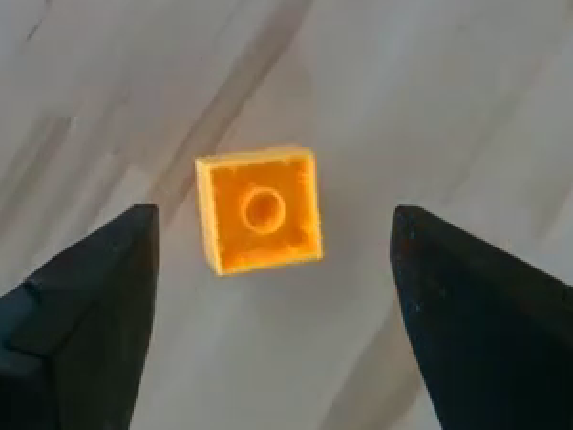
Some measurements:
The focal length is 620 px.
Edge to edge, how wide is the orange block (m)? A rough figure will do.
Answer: 0.03 metres
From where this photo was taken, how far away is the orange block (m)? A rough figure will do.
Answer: 0.18 metres
